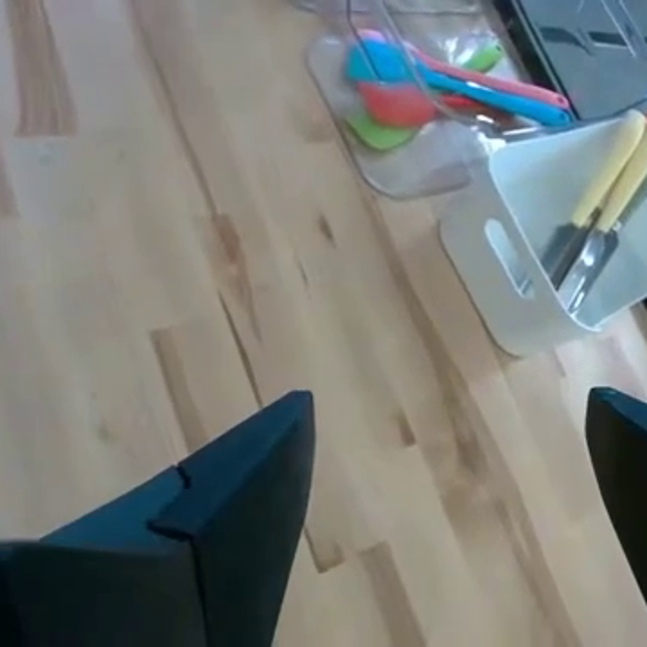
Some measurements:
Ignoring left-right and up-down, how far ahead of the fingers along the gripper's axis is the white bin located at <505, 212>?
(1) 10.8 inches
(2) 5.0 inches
(1)
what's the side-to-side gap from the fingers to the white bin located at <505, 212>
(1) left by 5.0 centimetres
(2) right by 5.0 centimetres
(2)
